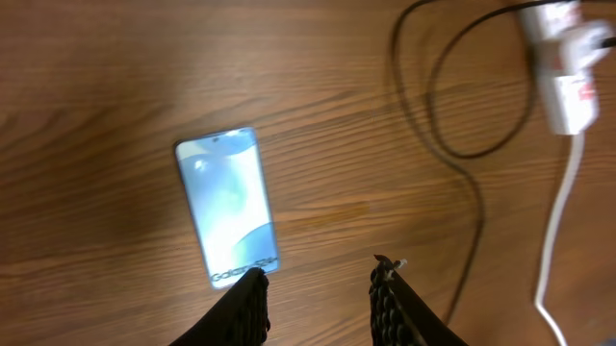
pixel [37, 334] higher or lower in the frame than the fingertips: lower
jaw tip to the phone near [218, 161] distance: 22.4 centimeters
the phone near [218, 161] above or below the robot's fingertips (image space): above
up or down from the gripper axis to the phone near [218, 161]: down
